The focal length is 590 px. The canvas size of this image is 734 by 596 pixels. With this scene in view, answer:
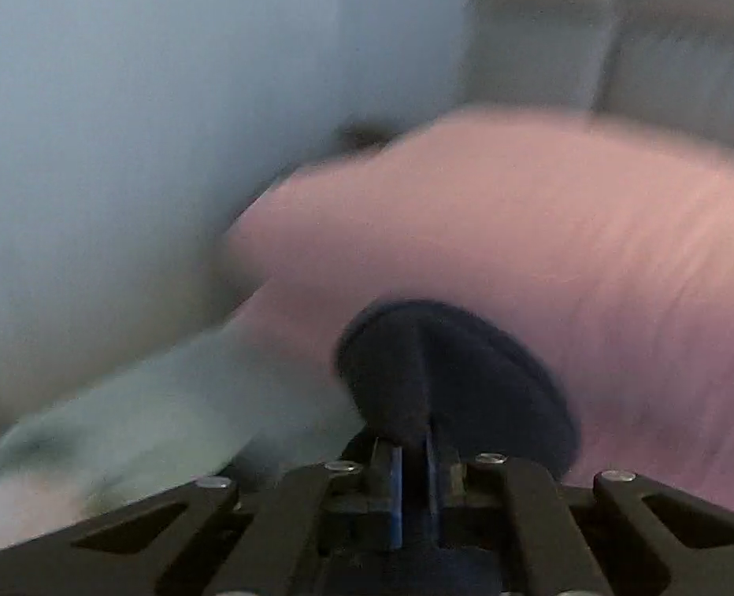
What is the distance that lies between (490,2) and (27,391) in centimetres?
131.2

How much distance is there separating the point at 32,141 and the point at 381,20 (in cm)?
91.8

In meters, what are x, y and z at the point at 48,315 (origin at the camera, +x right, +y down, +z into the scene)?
(-0.736, 0.041, 1.216)

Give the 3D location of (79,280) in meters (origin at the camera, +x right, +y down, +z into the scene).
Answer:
(-0.669, -0.039, 1.254)

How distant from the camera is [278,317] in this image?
567 millimetres

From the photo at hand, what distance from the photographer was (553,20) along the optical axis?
882 millimetres

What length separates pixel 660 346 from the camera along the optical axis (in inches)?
12.23

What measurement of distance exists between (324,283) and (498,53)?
68.3 cm

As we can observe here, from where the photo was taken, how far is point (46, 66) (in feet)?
3.21

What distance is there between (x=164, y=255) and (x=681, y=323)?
130.6cm

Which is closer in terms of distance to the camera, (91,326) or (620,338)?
(620,338)

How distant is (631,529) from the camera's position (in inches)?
2.76

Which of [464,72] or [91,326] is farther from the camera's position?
[91,326]

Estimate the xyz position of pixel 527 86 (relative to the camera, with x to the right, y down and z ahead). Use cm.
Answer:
(27.4, -36.7, 94.7)

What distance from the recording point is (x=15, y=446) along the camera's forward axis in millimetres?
441

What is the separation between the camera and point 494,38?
0.97 metres

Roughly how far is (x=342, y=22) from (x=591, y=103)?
2.901 ft

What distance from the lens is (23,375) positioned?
1.21 meters

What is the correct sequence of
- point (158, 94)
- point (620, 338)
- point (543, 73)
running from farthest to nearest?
point (158, 94) > point (543, 73) > point (620, 338)

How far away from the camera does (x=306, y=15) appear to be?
1.41 meters

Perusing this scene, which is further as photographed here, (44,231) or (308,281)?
(44,231)

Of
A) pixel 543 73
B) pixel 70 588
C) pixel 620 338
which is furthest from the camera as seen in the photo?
pixel 543 73

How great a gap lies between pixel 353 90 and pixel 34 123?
0.87 m
